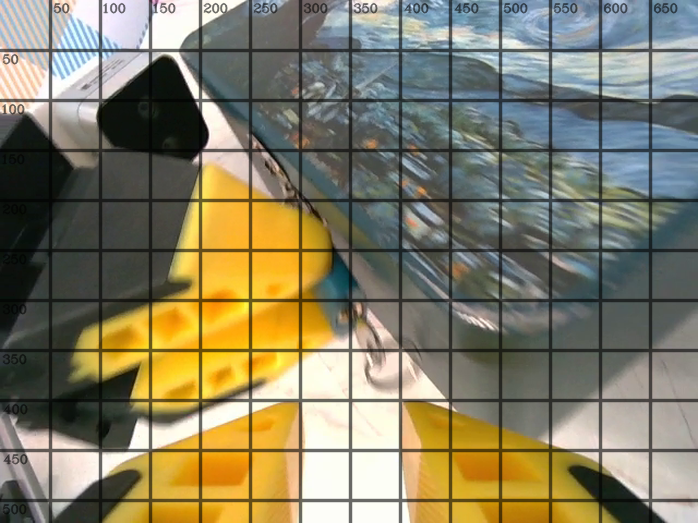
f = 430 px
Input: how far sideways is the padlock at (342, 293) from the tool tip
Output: 0.002 metres to the left
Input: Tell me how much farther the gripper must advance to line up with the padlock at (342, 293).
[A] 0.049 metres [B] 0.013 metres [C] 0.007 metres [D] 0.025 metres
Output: [D] 0.025 metres
